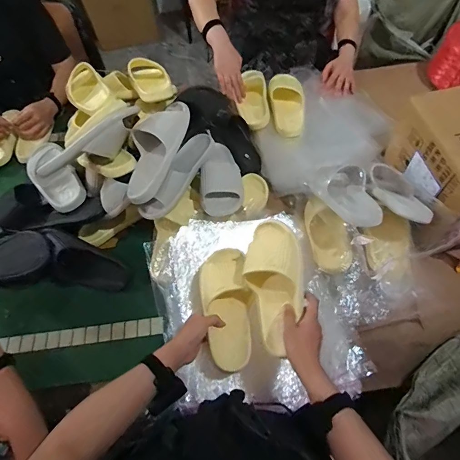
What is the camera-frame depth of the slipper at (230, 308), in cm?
63.8
